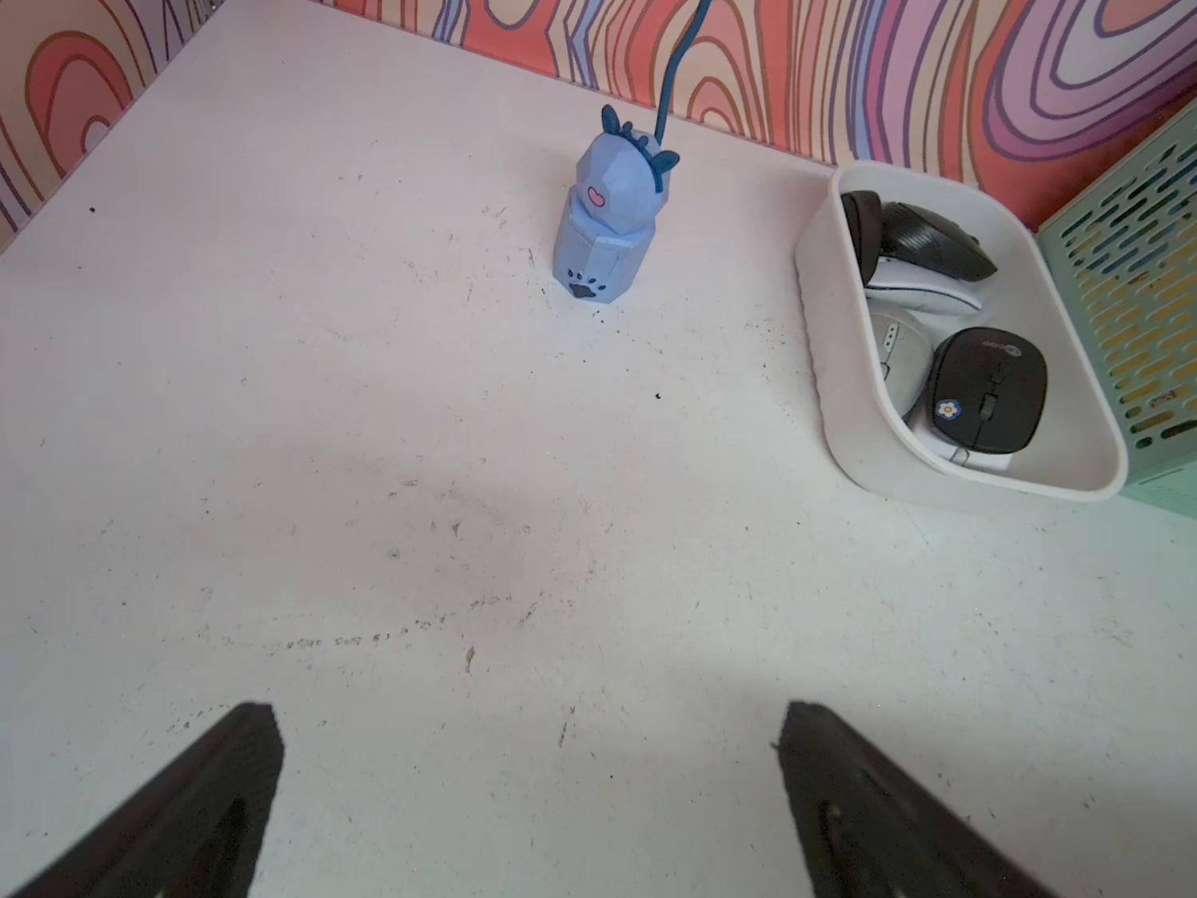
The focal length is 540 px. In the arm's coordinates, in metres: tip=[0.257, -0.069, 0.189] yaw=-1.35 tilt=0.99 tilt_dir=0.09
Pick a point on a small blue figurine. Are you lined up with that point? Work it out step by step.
Small blue figurine: pixel (616, 197)
Where the gripper would land, going straight down: (455, 748)
Offset right in the image ≈ 0.073 m
Offset up in the image ≈ 0.265 m
Image right, in the arm's axes = (cos(yaw), sin(yaw)) = (cos(-1.35), sin(-1.35)) = (0.219, -0.976)
Image up, in the arm's axes = (-sin(yaw), cos(yaw)) = (0.976, 0.219)
Move = offset right × image right + offset up × image up = 0.073 × (0.219, -0.976) + 0.265 × (0.976, 0.219) = (0.275, -0.013) m
New position = tip + move = (0.257, -0.069) + (0.275, -0.013) = (0.532, -0.082) m
Length of the move = √(0.275² + (-0.013)²) = 0.275 m
Lined up (within 0.02 m)? 0.275 ≥ 0.02, so no
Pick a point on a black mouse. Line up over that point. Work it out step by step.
Black mouse: pixel (984, 394)
Where the gripper would land, going straight down: (455, 748)
Offset right in the image ≈ 0.317 m
Offset up in the image ≈ 0.181 m
Image right, in the arm's axes = (cos(yaw), sin(yaw)) = (cos(-1.35), sin(-1.35)) = (0.219, -0.976)
Image up, in the arm's axes = (-sin(yaw), cos(yaw)) = (0.976, 0.219)
Move = offset right × image right + offset up × image up = 0.317 × (0.219, -0.976) + 0.181 × (0.976, 0.219) = (0.246, -0.270) m
New position = tip + move = (0.257, -0.069) + (0.246, -0.270) = (0.503, -0.339) m
Length of the move = √(0.246² + (-0.270)²) = 0.365 m
Lined up before the move (within 0.02 m)? 0.365 ≥ 0.02, so no
